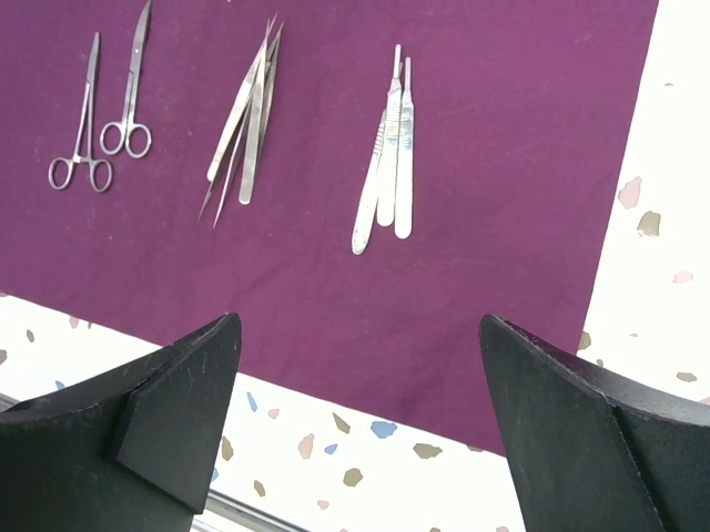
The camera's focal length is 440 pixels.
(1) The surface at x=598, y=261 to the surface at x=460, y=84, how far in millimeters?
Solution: 144 millimeters.
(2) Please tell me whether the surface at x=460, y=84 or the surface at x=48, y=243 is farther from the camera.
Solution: The surface at x=48, y=243.
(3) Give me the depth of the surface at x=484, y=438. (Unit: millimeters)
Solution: 280 millimeters.
